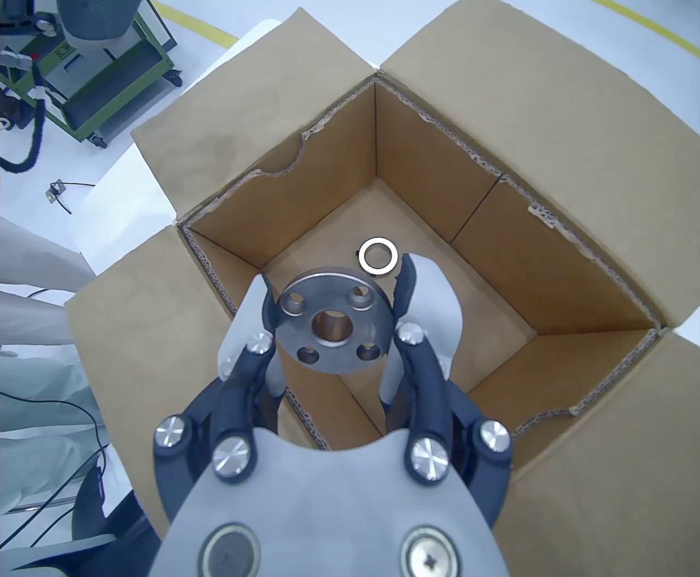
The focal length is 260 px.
The round grey metal flange seen at (x=332, y=327) lies at a distance from the point at (x=388, y=46) of about 166.7 centimeters.
Of the round grey metal flange seen at (x=332, y=327) and the point at (x=489, y=147), the one with the larger depth is the point at (x=489, y=147).
The distance from the point at (x=489, y=147) to the point at (x=477, y=363) is 23.0 centimeters.
Out of the point at (x=477, y=363) and the point at (x=264, y=368), the one further from the camera is the point at (x=477, y=363).
